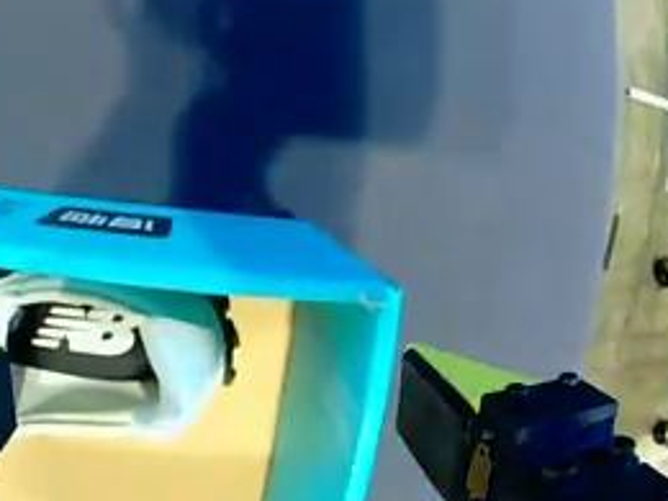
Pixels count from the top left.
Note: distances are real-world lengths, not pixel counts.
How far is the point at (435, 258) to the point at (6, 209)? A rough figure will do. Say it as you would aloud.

twenty-five centimetres

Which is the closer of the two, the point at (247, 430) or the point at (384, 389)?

the point at (384, 389)

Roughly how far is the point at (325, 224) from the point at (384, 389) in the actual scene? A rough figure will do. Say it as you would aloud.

fifteen centimetres

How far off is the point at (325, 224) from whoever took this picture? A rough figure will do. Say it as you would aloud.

thirty-two centimetres

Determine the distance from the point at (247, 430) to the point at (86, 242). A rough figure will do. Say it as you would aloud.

twenty centimetres

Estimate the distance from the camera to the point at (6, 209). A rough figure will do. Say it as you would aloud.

twenty-two centimetres

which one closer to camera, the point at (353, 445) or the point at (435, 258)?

the point at (353, 445)

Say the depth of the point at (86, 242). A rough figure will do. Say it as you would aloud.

eighteen centimetres

